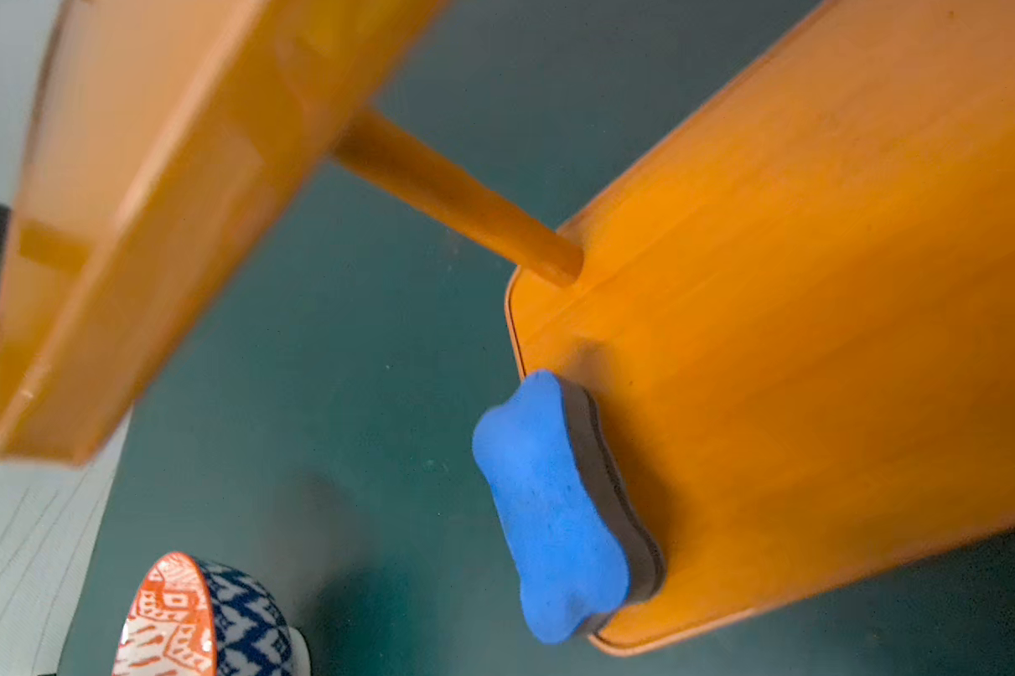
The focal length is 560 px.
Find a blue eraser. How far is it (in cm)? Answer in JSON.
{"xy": [585, 553], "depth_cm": 15.4}
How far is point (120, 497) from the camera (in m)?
0.503
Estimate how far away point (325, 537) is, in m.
0.285
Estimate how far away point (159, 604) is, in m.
0.275
